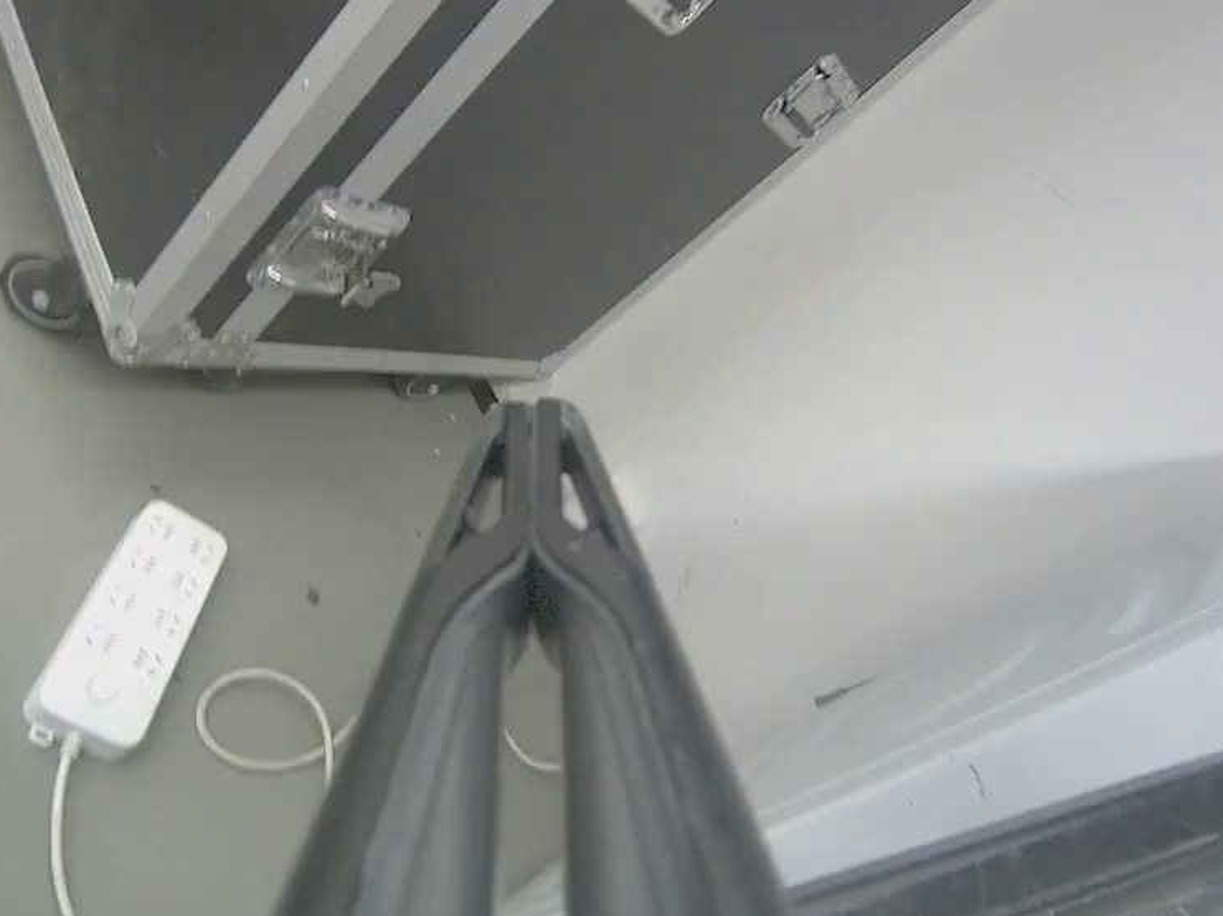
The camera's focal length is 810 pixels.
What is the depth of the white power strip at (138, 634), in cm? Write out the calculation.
Physical span ≈ 10.2 cm
Edges: (80, 605), (180, 656)
Span in the image = √((180 − 80)² + (656 − 605)²) = 112 px
Depth = focal length × physical span / span in the image = 810 × 10.2 / 112 = 73.8 cm
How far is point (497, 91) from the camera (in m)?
0.829
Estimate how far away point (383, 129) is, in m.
0.790
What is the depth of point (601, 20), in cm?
80.8
